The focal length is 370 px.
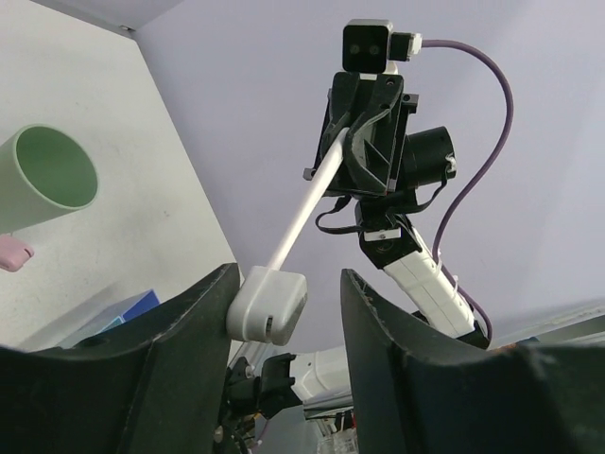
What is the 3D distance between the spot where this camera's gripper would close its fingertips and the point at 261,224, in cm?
77.4

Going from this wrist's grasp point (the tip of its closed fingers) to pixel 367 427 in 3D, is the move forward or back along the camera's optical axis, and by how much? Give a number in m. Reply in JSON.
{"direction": "back", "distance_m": 0.075}

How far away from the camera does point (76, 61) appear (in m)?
0.621

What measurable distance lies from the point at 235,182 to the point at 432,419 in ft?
2.900

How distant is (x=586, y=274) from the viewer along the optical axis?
81.6cm

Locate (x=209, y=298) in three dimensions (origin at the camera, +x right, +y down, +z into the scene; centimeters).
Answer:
(-2.6, 1.9, 10.7)

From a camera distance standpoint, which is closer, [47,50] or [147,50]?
[47,50]

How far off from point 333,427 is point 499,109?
35.56 inches

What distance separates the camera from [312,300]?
0.945 meters

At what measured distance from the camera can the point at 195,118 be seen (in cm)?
88.4

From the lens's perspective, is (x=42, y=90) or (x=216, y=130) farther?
(x=216, y=130)

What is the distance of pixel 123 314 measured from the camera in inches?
17.25

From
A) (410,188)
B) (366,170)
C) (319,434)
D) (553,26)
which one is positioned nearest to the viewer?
(366,170)

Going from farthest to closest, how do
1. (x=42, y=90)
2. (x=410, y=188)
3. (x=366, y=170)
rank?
(x=42, y=90) → (x=410, y=188) → (x=366, y=170)

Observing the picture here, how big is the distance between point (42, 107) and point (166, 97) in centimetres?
39.3

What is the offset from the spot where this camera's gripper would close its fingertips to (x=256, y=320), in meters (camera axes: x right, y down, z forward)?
(-0.009, 0.012, -0.027)

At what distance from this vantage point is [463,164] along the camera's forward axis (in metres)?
0.807

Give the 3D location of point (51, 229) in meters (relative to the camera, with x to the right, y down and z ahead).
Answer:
(-0.320, -0.002, 0.473)

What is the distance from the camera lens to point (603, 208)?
0.778 m

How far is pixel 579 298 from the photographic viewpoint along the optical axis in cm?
83.1

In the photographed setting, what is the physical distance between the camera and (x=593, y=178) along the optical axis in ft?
2.528

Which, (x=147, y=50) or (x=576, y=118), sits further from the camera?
(x=147, y=50)

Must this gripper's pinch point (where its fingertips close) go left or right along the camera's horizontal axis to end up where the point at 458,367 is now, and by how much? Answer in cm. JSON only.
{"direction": "right", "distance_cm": 2.2}

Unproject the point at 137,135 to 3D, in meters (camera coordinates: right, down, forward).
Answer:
(-0.314, -0.184, 0.711)

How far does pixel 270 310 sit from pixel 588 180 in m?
0.905

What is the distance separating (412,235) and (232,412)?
1.477ft

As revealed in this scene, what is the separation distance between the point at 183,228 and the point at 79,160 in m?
0.368
